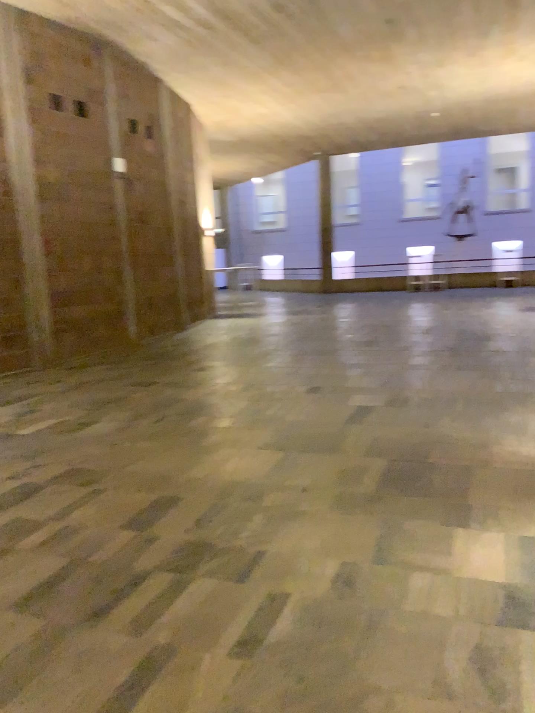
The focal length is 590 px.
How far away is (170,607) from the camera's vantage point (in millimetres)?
2406

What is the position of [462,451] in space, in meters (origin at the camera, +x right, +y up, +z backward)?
(1.32, -0.69, -4.00)

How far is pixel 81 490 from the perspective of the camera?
12.1 feet

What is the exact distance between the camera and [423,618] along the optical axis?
7.36ft

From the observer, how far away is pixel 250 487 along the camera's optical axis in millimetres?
3582

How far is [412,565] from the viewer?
8.61 feet

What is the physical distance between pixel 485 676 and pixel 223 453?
250 centimetres

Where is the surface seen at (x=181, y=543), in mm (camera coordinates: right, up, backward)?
(-422, -964, -2939)

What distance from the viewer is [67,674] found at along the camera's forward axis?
205 centimetres

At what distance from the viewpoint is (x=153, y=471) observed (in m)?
3.94

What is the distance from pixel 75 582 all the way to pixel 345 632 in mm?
1232

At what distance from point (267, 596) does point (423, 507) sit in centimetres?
114

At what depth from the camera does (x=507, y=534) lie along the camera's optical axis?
285cm

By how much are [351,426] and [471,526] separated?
1790 mm

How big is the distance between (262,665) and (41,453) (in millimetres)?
2874

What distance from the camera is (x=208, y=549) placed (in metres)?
2.87

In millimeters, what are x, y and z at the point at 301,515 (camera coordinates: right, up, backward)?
(185, -892, -3176)
